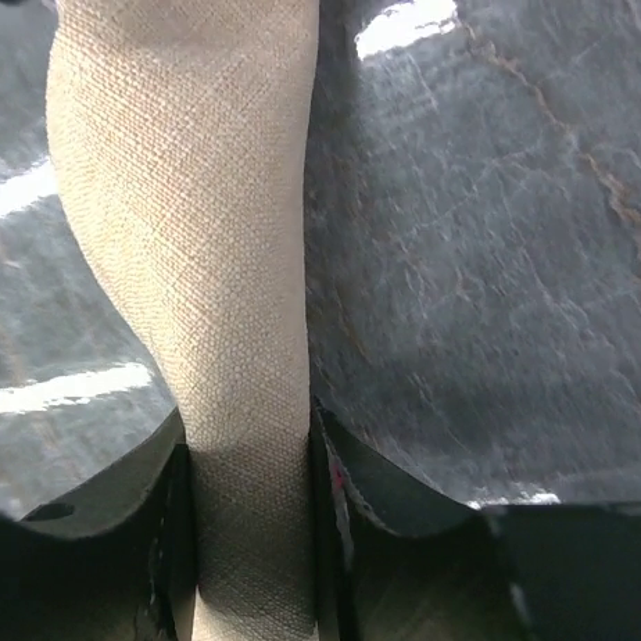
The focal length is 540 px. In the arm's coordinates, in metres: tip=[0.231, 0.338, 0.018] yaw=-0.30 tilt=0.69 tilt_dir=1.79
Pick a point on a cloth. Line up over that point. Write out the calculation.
Cloth: pixel (178, 97)
Spot straight below the gripper: (266, 397)
Error right in the image ≈ 0.003 m
Error up in the image ≈ 0.074 m
Image right, in the arm's axes = (cos(yaw), sin(yaw)) = (cos(-0.30), sin(-0.30)) = (0.955, -0.296)
Image up, in the arm's axes = (-sin(yaw), cos(yaw)) = (0.296, 0.955)
Move = error right * image right + error up * image up = 0.003 * (0.955, -0.296) + 0.074 * (0.296, 0.955) = (0.025, 0.070) m
Target = tip + move = (0.231, 0.338) + (0.025, 0.070) = (0.256, 0.408) m
Distance to move = sqrt(0.025^2 + 0.070^2) = 0.074 m
Lined up already (within 0.02 m)? 0.074 >= 0.02, so no
